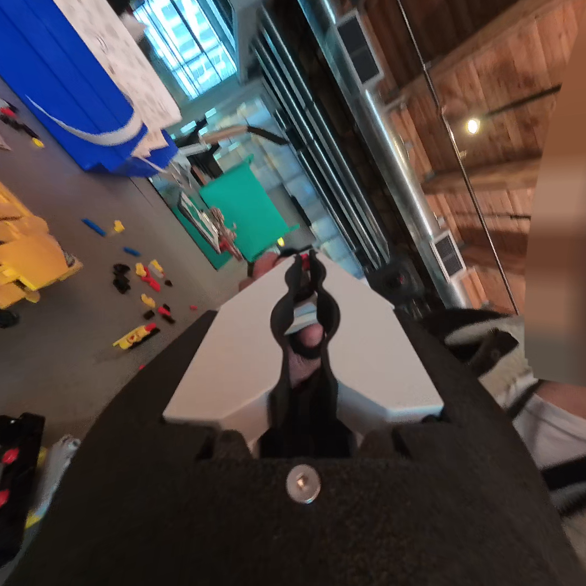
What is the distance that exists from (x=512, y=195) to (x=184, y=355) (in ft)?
13.604

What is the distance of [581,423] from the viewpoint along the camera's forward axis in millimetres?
217

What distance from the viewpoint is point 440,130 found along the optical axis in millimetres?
3497

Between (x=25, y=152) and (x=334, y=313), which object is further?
(x=25, y=152)

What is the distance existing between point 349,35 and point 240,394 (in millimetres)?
3952

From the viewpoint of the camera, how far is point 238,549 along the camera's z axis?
4.4 centimetres

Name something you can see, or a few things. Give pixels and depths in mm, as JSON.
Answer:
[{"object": "blue bin", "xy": [40, 49], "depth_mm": 337}, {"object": "yellow lego car", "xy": [10, 254], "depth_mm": 143}]

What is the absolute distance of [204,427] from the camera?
6.5 cm

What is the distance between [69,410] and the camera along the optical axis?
0.583ft

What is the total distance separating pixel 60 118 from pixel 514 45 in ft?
11.055

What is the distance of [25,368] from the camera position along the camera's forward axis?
171 mm

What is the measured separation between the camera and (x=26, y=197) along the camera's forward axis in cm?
25.7

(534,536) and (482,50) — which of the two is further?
(482,50)

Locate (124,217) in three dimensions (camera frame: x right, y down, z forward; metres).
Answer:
(-0.235, -0.107, 0.419)

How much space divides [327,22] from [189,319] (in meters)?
3.837

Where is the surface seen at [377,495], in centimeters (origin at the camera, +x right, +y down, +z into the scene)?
(1.4, 3.4, 4.9)

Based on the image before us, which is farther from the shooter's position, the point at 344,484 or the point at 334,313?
the point at 334,313

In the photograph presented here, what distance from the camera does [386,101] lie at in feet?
11.294
